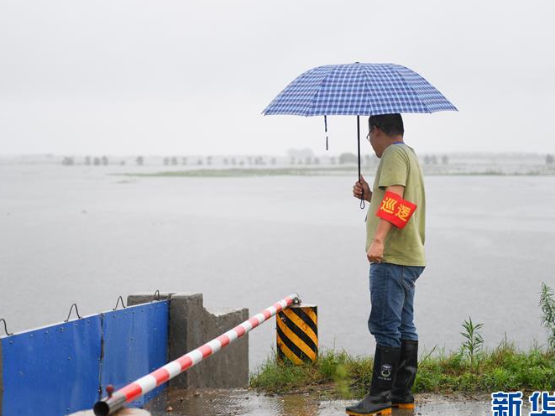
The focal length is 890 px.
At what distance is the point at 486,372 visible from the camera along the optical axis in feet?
24.5

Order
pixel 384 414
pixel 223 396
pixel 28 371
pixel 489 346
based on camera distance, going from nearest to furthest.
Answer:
1. pixel 28 371
2. pixel 384 414
3. pixel 223 396
4. pixel 489 346

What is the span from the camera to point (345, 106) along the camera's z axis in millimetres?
6272

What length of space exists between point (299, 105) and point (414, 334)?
6.11 feet

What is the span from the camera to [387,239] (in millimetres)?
6176

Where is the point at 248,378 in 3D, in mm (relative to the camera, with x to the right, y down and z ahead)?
(-304, 1764, 9173)

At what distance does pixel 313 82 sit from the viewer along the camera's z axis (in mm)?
6613

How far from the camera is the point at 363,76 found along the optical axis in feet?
21.2

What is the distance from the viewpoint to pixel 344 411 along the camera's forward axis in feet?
21.7

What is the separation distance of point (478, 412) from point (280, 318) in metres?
2.36

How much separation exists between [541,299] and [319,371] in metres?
2.03

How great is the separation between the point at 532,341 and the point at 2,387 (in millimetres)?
11305

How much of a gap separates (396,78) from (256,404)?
2775mm

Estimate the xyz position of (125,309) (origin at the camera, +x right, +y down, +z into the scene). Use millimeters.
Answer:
(-1192, 800, 6937)

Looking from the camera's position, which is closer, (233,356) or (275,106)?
(275,106)

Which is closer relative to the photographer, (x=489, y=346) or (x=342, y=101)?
(x=342, y=101)

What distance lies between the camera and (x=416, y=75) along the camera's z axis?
21.9 feet

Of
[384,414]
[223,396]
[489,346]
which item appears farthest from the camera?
[489,346]

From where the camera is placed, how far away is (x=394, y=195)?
6.01 meters

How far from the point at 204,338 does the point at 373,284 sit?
95.6 inches

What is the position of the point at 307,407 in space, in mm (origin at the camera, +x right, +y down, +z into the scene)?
(232, 1535, 6855)

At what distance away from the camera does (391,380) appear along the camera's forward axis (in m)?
6.27

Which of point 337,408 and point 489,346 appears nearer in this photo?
point 337,408
